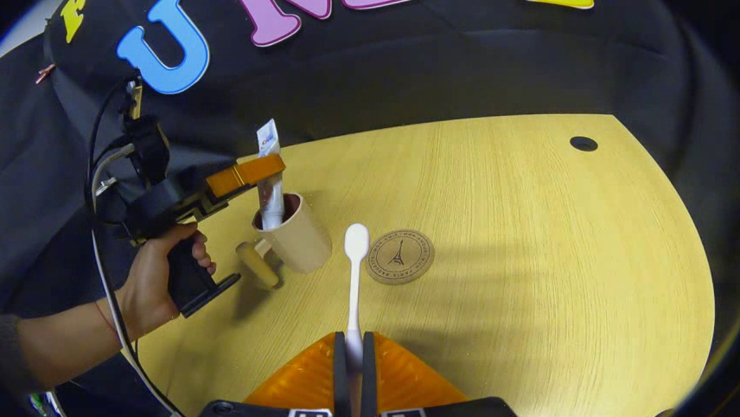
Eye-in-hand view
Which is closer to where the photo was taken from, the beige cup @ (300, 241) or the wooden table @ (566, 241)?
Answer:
The wooden table.
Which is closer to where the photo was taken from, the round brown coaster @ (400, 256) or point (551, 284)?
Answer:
Point (551, 284).
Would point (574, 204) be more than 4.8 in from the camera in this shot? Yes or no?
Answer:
Yes.
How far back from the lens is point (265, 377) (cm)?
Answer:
25.5 cm.
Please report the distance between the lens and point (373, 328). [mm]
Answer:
276 mm.
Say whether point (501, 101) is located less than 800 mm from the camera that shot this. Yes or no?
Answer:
Yes.
